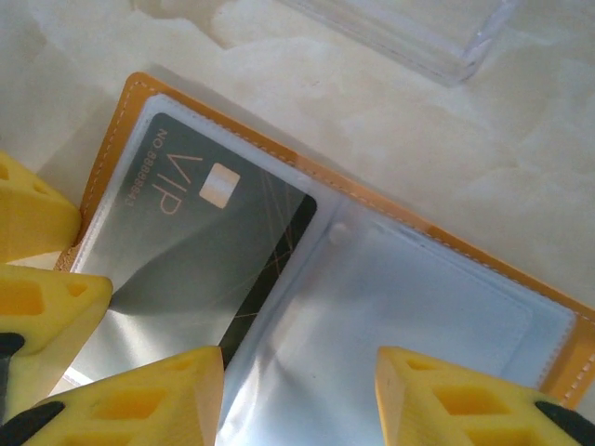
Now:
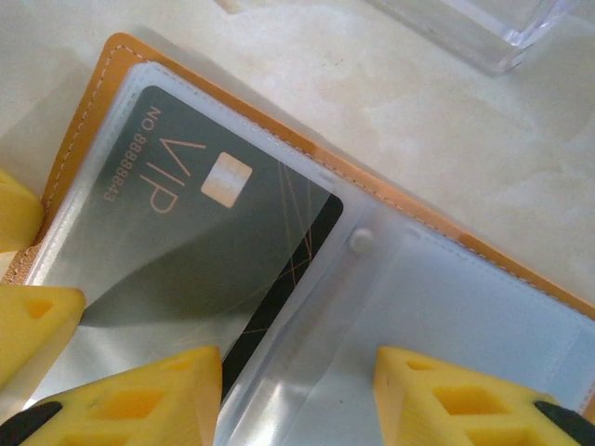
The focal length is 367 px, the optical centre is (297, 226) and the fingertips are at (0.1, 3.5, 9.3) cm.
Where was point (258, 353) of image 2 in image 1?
[250, 335]
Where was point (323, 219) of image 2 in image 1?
[300, 216]
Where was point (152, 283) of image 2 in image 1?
[162, 273]
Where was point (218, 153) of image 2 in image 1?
[212, 164]
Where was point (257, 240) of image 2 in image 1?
[246, 235]
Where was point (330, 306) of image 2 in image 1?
[310, 291]
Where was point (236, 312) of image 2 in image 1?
[230, 298]
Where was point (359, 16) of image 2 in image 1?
[331, 44]
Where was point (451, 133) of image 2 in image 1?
[416, 137]
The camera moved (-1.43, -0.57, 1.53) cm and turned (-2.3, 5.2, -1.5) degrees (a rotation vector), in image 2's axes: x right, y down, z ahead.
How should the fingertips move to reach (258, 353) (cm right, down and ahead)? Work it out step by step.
Same point in image 1: (250, 335)
Lens distortion: small
With the camera's turn undone = (250, 335) rotated by (2.3, -5.2, 1.5) degrees = (214, 319)
Disparity in x = 214 - 258 = -44 px
Pixels from centre = 214 - 297 = -83 px
Depth = (focal length × move right - pixels from centre × move ahead) / disparity = (367 × (-1.43) - (-83) × 1.53) / (-44) = (-524.81 - (-126.99)) / (-44) = -397.82 / (-44) = 9.0 cm
Right of the camera = (x - centre x) × depth / focal length = (258 - 297) × 9.0 / 367 = -1.0 cm
Down from the camera = (y - centre y) × depth / focal length = (353 - 226) × 9.0 / 367 = 3.1 cm
From the fingertips = (right, down, depth) - fingertips = (-1.0, 3.1, 9.0) - (0.1, 3.5, 9.3) = (-1.1, -0.4, -0.3) cm
Between the fingers? yes
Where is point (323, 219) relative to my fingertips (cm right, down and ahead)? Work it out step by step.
Same point in image 1: (300, 216)
Lens distortion: small
With the camera's turn undone = (300, 216) rotated by (2.3, -5.2, 1.5) degrees = (267, 201)
Disparity in x = 267 - 323 = -56 px
Pixels from centre = 267 - 297 = -30 px
Depth = (focal length × move right - pixels from centre × move ahead) / disparity = (367 × (-1.43) - (-30) × 1.53) / (-56) = (-524.81 - (-45.9)) / (-56) = -478.91 / (-56) = 8.6 cm
Right of the camera = (x - centre x) × depth / focal length = (323 - 297) × 8.6 / 367 = 0.6 cm
Down from the camera = (y - centre y) × depth / focal length = (219 - 226) × 8.6 / 367 = -0.2 cm
From the fingertips = (right, down, depth) - fingertips = (0.6, -0.2, 8.6) - (0.1, 3.5, 9.3) = (0.5, -3.7, -0.7) cm
Between the fingers? no
